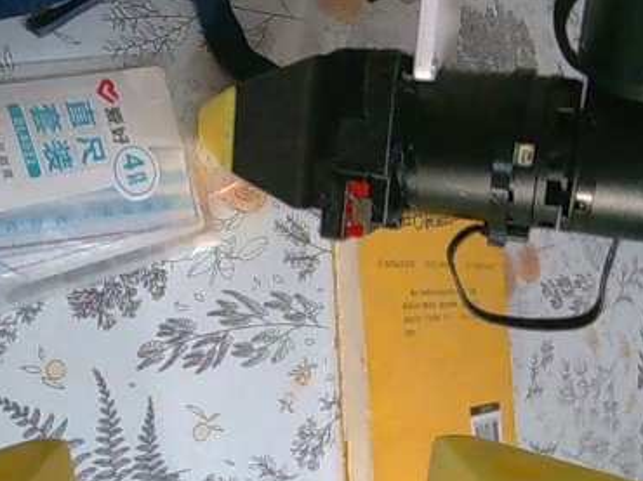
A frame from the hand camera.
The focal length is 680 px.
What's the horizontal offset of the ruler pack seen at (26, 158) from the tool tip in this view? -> It's 8.3 centimeters to the left.
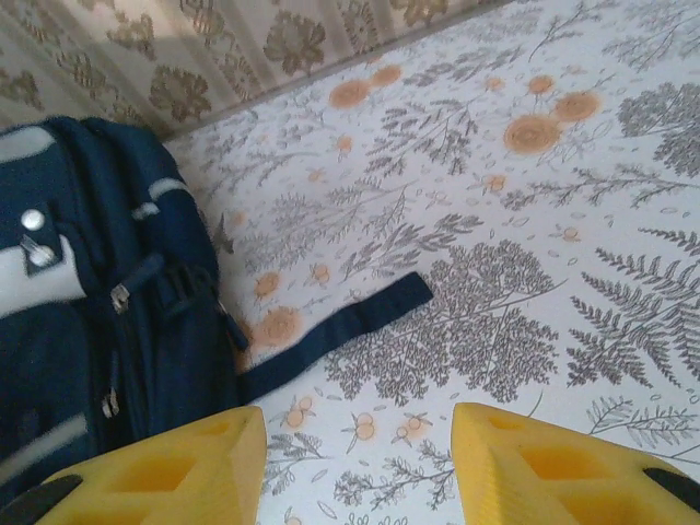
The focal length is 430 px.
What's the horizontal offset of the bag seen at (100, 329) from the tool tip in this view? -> It's 15.2 centimeters to the left.
